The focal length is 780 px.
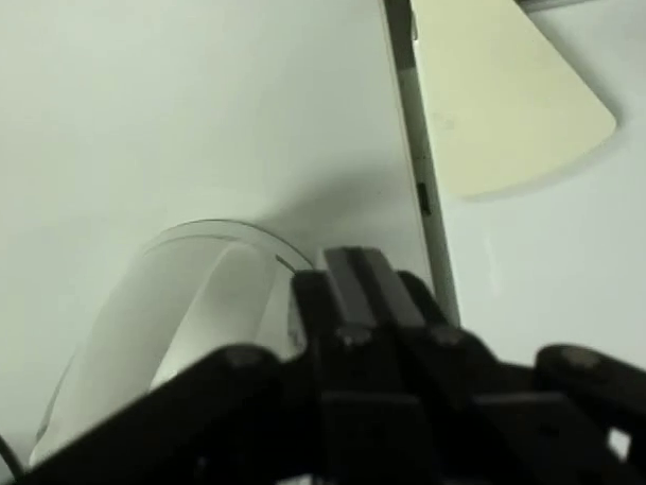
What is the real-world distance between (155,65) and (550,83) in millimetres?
265

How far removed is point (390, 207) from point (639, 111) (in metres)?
0.197

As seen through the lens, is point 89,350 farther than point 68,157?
No

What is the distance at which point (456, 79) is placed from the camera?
33.8 centimetres

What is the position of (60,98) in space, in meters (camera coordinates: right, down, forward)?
(-0.181, -0.100, 0.517)

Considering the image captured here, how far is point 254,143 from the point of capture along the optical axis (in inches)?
20.22

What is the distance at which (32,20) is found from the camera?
1.633ft

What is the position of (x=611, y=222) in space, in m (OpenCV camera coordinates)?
(0.125, -0.009, 0.364)

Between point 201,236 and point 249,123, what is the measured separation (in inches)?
3.22

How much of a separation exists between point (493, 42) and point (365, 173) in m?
0.190

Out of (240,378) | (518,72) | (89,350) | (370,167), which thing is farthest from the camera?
(370,167)

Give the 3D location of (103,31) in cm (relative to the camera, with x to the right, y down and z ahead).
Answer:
(-14.4, -13.9, 49.5)

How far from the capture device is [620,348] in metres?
0.388

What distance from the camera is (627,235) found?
0.365 meters

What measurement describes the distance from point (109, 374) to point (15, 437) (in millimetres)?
284

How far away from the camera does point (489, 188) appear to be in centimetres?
36.0

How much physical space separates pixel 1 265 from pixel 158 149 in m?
0.168

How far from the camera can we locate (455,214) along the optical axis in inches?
14.66

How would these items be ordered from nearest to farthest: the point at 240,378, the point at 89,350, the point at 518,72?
1. the point at 240,378
2. the point at 518,72
3. the point at 89,350

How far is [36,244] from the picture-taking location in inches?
22.24

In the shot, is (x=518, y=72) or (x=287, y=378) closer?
(x=287, y=378)

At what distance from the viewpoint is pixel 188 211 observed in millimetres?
539

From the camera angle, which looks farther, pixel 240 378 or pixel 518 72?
pixel 518 72
